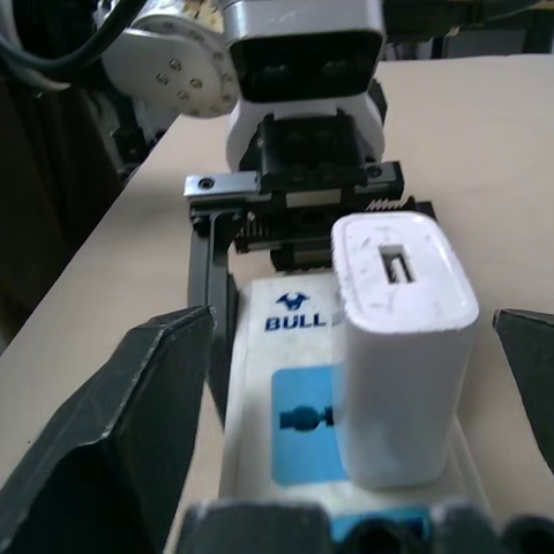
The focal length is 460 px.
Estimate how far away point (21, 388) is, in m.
0.16
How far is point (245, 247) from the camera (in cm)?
16.4
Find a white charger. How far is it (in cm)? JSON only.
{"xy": [406, 294], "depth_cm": 7.5}
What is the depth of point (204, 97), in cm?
23.0
